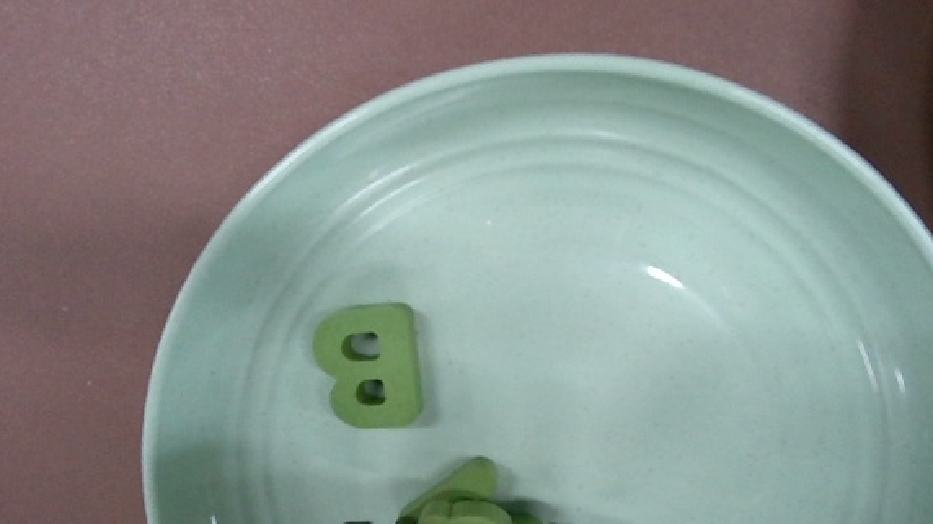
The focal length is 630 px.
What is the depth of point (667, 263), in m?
0.157
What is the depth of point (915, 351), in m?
0.145
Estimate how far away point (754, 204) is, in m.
0.149
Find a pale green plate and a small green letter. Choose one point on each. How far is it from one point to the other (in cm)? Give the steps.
Pale green plate: pixel (705, 338), depth ~ 16.0 cm
Small green letter: pixel (364, 343), depth ~ 16.3 cm
Gap in the image plane ~ 8.7 cm
Depth gap = 16.3 - 16.0 = 0.3 cm
Distance = sqrt(gap in the image plane**2 + depth gap**2) = sqrt(8.7**2 + 0.3**2) = 8.7 cm
